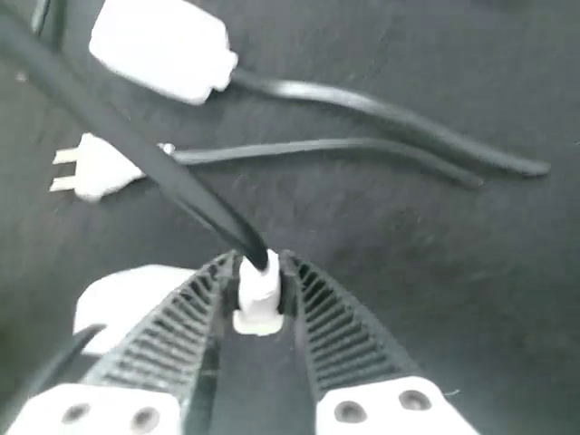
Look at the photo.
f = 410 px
**Question:** Find the real distance, not the image one, between the point at (337, 62) and the white plug at pixel (256, 294). Use a full sentence.
**Answer:** The distance of the point at (337, 62) from the white plug at pixel (256, 294) is about 0.107 metres.

**Question:** What distance is the white plug at pixel (256, 294) from the camera at? Use a full sentence.
**Answer:** The depth of the white plug at pixel (256, 294) is 0.115 metres.

**Question:** Give me the depth of the point at (39, 156). Use a full sentence.
**Answer:** In camera coordinates, the point at (39, 156) has a depth of 0.185 metres.

**Question:** How far does the point at (317, 227) lie from the point of view of this shot? Use a full sentence.
**Answer:** The estimated depth of the point at (317, 227) from the camera is 0.165 metres.

**Question:** Check whether the distance from the camera to the point at (319, 237) exceeds 0.08 metres. Write 1 for yes and 0 for no.
**Answer:** 1

**Question:** Could you estimate how far the point at (337, 62) is from the camera? Use a full sentence.
**Answer:** The z-distance from the camera to the point at (337, 62) is 0.170 metres.

**Question:** the depth at the point at (526, 388)? Use a full sentence.
**Answer:** Seen from the camera, the point at (526, 388) lies at a depth of 0.150 metres.

